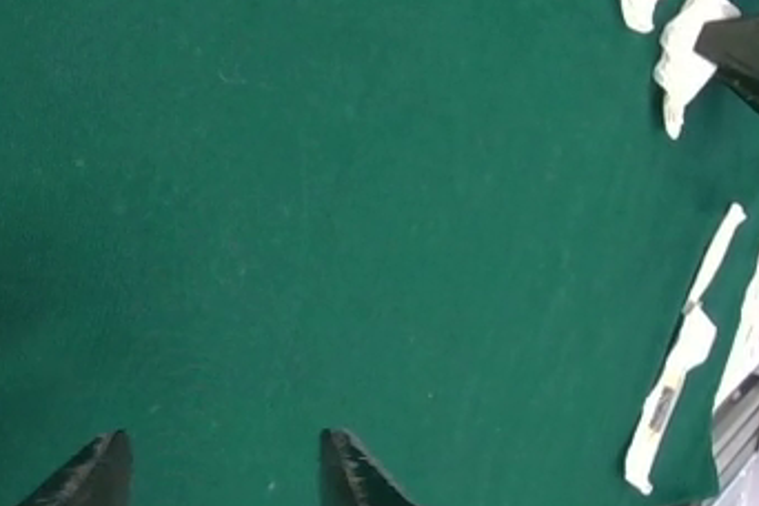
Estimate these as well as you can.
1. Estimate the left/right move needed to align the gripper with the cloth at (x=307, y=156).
right: 17 mm
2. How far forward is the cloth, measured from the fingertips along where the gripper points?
93 mm
